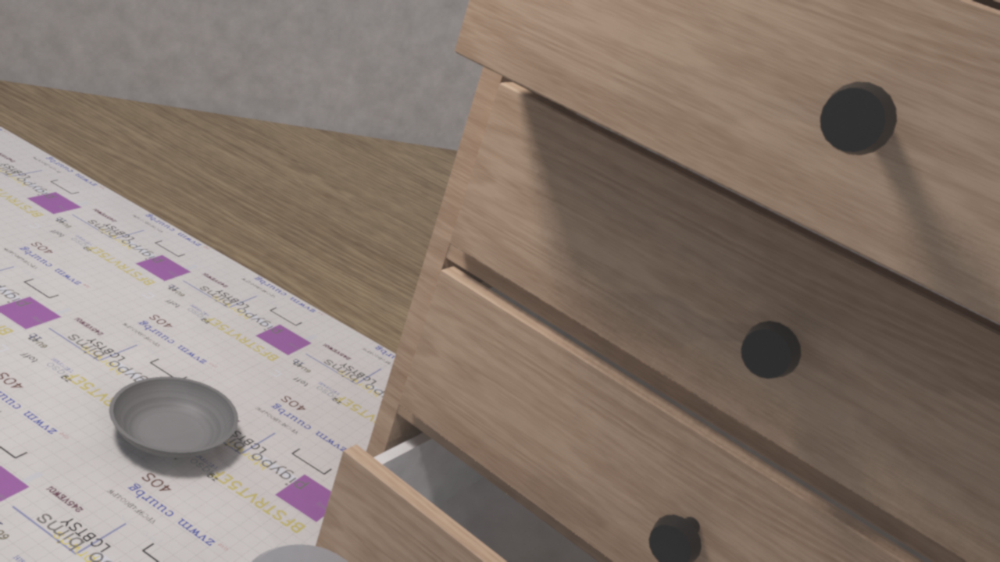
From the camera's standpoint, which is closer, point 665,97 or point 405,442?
point 665,97

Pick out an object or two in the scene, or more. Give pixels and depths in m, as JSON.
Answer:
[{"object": "bowl", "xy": [173, 416], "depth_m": 0.761}]

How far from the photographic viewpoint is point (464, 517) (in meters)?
0.740

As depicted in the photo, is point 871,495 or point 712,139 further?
point 871,495

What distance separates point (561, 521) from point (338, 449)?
27.7 centimetres

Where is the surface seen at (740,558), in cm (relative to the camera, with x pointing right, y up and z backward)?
(12.7, -14.7, -51.0)

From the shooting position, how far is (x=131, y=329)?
85.3 centimetres

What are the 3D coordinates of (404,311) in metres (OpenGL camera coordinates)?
(-0.240, -0.077, -2.416)

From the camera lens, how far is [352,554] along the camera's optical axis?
24.29 inches

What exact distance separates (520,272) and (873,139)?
241 millimetres

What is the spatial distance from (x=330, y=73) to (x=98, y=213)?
2.379m

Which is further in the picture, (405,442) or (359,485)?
(405,442)

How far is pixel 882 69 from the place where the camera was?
1.234 ft

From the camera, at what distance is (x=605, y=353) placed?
54.7cm

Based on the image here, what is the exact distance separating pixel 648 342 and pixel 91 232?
68.5 centimetres

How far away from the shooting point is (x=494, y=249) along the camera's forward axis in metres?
0.563

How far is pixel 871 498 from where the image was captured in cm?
46.3

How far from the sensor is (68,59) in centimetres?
296.7
